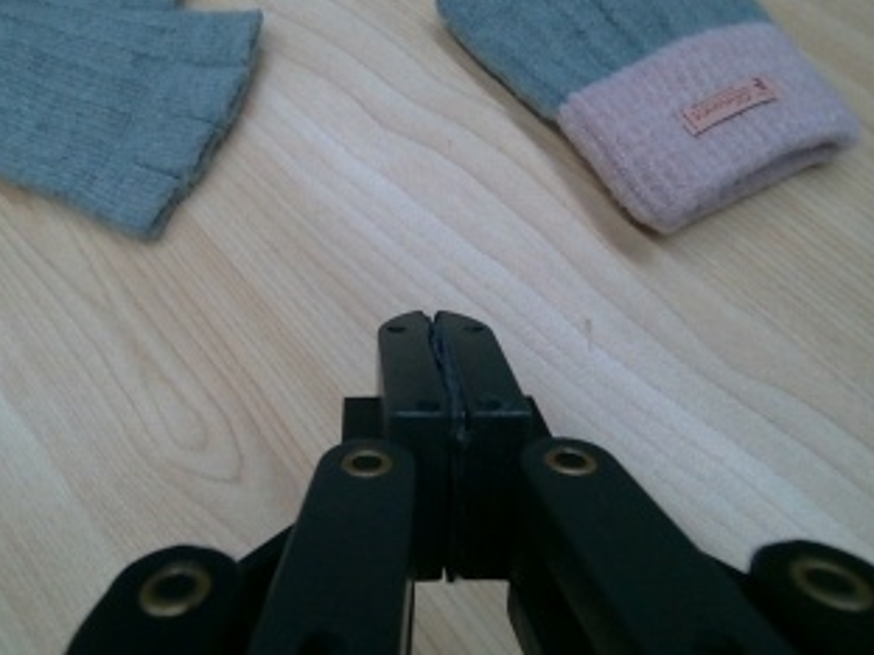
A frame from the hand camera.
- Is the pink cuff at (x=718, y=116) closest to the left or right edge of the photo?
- Right
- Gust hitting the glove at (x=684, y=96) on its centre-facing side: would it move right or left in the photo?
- Right
